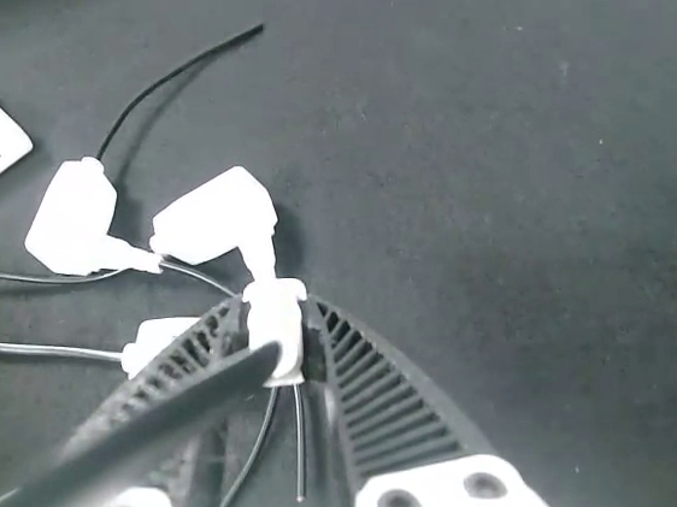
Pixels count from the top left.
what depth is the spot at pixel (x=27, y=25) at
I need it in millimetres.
The spot at pixel (x=27, y=25) sits about 336 millimetres away.
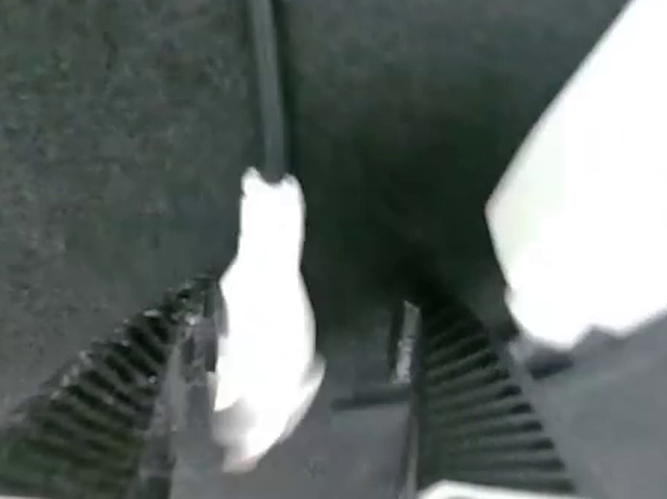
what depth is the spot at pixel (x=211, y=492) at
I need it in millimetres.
The spot at pixel (x=211, y=492) sits about 172 millimetres away.
